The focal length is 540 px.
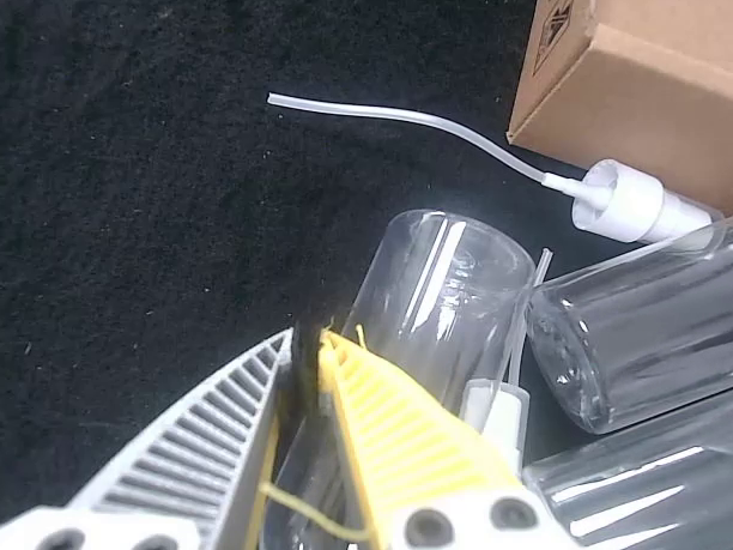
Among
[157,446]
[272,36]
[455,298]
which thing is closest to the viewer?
[157,446]

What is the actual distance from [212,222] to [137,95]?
0.057 metres

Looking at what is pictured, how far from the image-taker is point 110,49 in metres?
0.195

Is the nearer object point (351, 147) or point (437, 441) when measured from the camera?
point (437, 441)

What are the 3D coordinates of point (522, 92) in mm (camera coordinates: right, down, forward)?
(56, -65, 196)

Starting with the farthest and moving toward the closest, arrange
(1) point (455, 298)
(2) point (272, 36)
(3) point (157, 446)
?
1. (2) point (272, 36)
2. (1) point (455, 298)
3. (3) point (157, 446)

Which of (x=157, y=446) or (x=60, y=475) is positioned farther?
(x=60, y=475)

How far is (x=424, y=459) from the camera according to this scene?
0.093 metres

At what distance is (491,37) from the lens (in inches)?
8.52

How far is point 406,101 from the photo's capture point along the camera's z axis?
203 mm

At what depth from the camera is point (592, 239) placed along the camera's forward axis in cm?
19.3

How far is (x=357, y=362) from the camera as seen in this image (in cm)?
12.4

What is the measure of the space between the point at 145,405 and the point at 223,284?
1.66 inches

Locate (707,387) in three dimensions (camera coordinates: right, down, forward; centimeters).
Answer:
(9.5, 3.1, 15.4)

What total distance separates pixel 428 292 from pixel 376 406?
4.7 centimetres

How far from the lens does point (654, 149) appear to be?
0.554ft

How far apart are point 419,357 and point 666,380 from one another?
2.72 inches

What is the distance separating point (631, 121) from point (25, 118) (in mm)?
197

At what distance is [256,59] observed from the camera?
0.199 metres

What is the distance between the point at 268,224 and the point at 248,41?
7.5 centimetres

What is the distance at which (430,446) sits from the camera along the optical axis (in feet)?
0.314

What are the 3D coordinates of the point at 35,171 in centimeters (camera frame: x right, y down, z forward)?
(-11.0, -3.4, 18.0)
